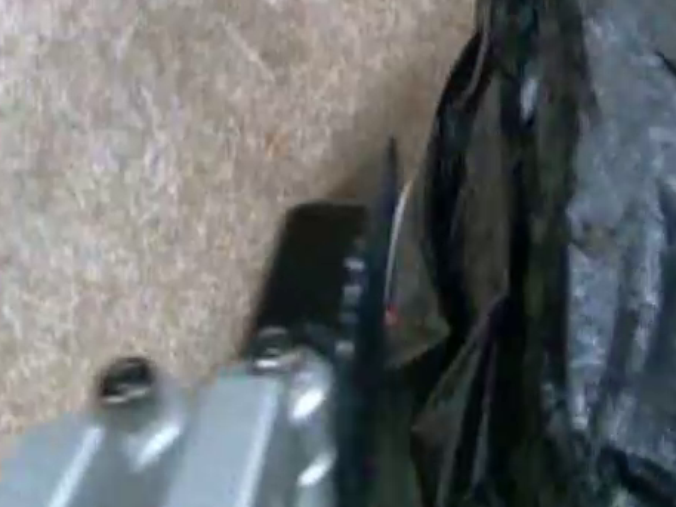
farther item, the point at (77, 2) vs the point at (3, 401): point at (77, 2)
estimated 3D distance, the point at (3, 401) to the point at (42, 340) (m): 0.02
sensor-to-point at (42, 340) distance (m): 0.32
the point at (274, 77) z-depth (m): 0.38
viewer distance to the point at (296, 80) (m): 0.38
distance from the point at (274, 77) to the point at (77, 2) (m): 0.09
the point at (349, 0) depth (from camera) (m): 0.40
